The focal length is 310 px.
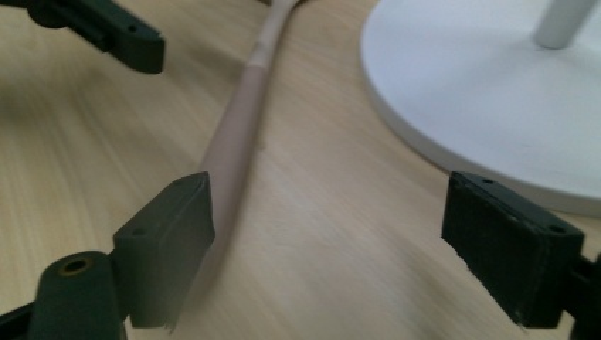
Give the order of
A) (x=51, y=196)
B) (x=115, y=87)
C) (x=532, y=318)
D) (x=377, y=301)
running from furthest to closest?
1. (x=115, y=87)
2. (x=51, y=196)
3. (x=377, y=301)
4. (x=532, y=318)

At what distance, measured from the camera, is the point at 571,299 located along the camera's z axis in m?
0.062

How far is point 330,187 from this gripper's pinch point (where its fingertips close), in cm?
3.2

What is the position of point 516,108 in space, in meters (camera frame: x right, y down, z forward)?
(0.102, -0.029, 0.143)

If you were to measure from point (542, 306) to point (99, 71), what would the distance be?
27.7 cm

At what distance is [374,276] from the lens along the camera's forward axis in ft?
0.389

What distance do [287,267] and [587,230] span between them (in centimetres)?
11.7

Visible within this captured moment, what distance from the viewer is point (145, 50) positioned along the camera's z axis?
0.106 meters

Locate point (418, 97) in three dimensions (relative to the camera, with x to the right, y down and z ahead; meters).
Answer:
(0.060, -0.037, 0.155)

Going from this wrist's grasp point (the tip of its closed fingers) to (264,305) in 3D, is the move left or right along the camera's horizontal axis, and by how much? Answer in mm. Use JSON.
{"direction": "left", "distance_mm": 22}

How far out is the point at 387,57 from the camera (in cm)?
17.5

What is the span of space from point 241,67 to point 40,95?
0.492 feet

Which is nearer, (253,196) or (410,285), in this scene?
(410,285)

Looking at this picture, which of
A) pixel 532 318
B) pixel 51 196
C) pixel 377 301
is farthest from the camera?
pixel 51 196

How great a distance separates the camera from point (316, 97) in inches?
7.07

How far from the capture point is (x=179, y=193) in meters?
0.081

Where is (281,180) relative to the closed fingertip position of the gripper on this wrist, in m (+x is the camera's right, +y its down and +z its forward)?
(-0.018, -0.003, 0.037)

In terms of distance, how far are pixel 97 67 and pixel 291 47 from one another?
0.149 m

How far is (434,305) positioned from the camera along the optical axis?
11.0 cm

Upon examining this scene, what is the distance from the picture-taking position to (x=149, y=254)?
0.063 m

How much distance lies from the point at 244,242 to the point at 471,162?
103 millimetres

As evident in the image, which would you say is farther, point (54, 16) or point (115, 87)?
point (115, 87)

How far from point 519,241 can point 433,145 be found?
7.7 centimetres

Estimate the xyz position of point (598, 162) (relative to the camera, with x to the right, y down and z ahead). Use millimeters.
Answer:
(120, -3, 122)

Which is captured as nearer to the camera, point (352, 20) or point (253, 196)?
point (253, 196)

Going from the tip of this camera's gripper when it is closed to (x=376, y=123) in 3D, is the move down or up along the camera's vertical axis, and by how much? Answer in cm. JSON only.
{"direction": "up", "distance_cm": 3.3}

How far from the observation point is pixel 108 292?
0.176 feet
